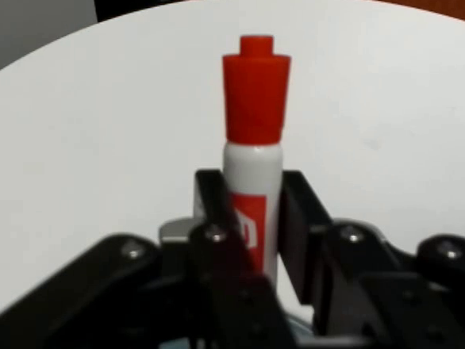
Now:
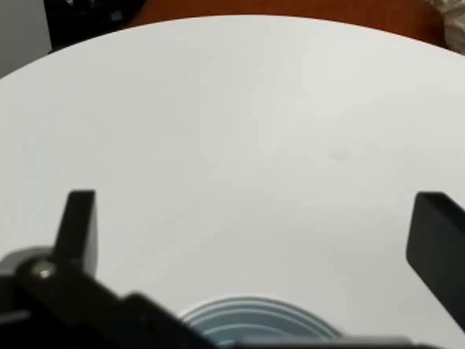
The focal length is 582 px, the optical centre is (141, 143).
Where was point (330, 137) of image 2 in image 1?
[366, 123]
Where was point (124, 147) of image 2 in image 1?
[147, 126]
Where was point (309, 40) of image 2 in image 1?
[351, 20]
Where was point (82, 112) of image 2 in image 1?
[108, 89]
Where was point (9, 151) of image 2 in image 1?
[32, 126]
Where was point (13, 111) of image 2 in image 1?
[38, 87]
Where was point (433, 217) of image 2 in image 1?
on the gripper
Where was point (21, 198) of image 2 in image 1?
[40, 175]
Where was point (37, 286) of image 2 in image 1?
on the gripper
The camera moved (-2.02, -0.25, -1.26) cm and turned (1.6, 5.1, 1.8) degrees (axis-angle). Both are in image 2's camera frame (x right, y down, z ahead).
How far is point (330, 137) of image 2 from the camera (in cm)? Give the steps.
Same point in image 1: (366, 123)
Lens distortion: small
Without the rotation = (366, 123) rotated by (-1.6, -5.1, -1.8) degrees = (308, 134)
Disparity in x = 308 - 330 = -22 px
Pixels from centre = 308 - 141 = 167 px
Depth = (focal length * move right - pixels from centre * move ahead) / disparity = (582 * (-2.02) - 167 * (-1.26)) / (-22) = (-1175.64 - (-210.42)) / (-22) = -965.22 / (-22) = 43.9 cm
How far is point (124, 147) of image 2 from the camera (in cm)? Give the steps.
Same point in image 1: (147, 126)
Lens distortion: small
Without the rotation = (147, 126) rotated by (-1.6, -5.1, -1.8) degrees = (95, 143)
Disparity in x = 95 - 124 = -29 px
Pixels from centre = 95 - 141 = -46 px
Depth = (focal length * move right - pixels from centre * move ahead) / disparity = (582 * (-2.02) - (-46) * (-1.26)) / (-29) = (-1175.64 - 57.96) / (-29) = -1233.6 / (-29) = 42.5 cm
